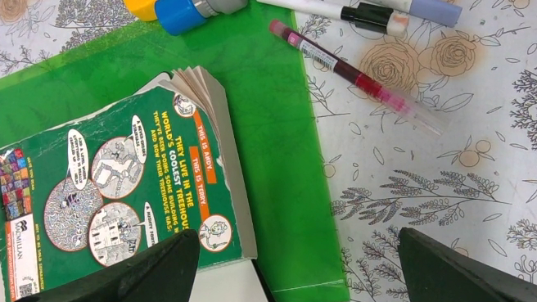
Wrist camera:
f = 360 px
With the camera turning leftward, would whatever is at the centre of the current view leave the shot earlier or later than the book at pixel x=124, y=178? Earlier
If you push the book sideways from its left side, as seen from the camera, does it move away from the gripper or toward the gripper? Toward the gripper
